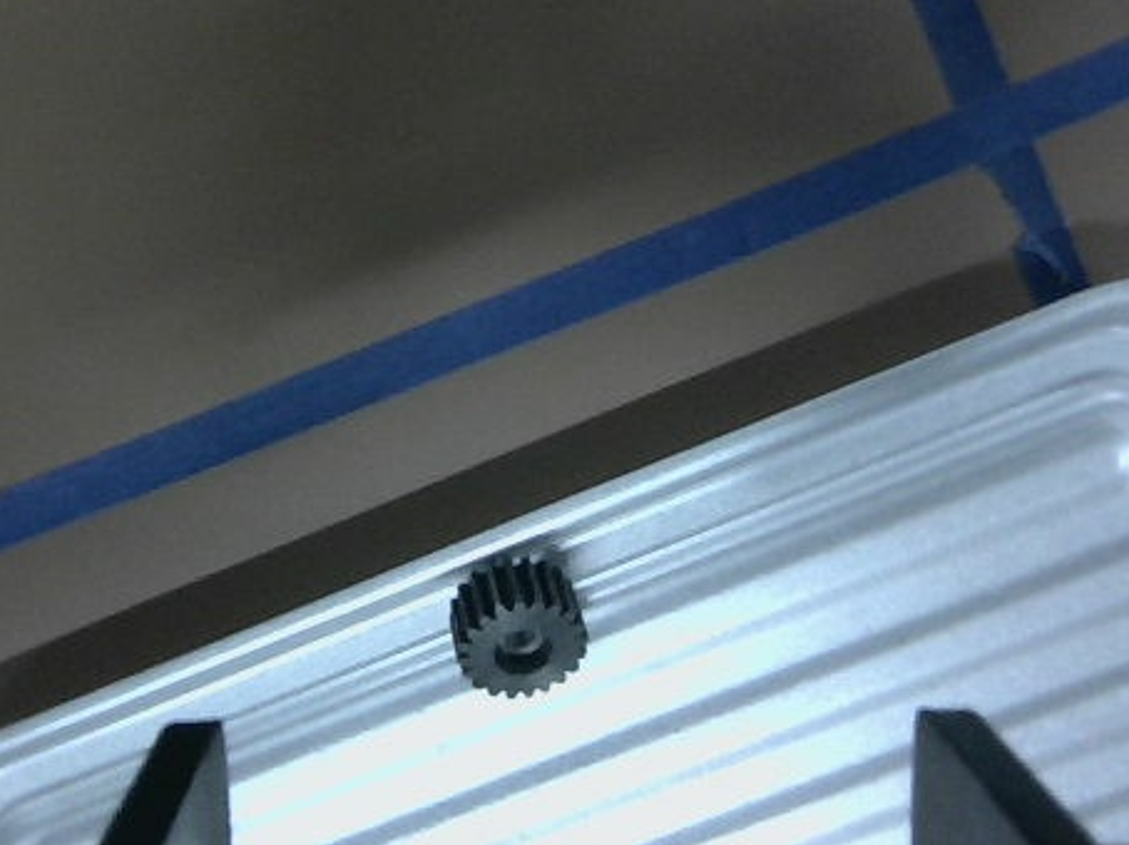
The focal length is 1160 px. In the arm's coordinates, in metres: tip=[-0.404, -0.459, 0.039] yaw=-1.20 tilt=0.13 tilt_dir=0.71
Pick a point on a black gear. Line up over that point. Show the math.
Black gear: pixel (518, 630)
Where the gripper would land: (558, 687)
Error right in the picture: about -0.006 m
Error up in the picture: about 0.010 m
Picture right, in the arm's axes = (cos(yaw), sin(yaw)) = (cos(-1.20), sin(-1.20)) = (0.362, -0.932)
Picture up, in the arm's axes = (-sin(yaw), cos(yaw)) = (0.932, 0.362)
Move = error right * picture right + error up * picture up = -0.006 * (0.362, -0.932) + 0.010 * (0.932, 0.362) = (0.007, 0.009) m
Goal = tip + move = (-0.404, -0.459) + (0.007, 0.009) = (-0.397, -0.450) m
Length of the move = sqrt(0.007^2 + 0.009^2) = 0.011 m
Already lined up (within 0.02 m)? 0.011 < 0.02, so yes
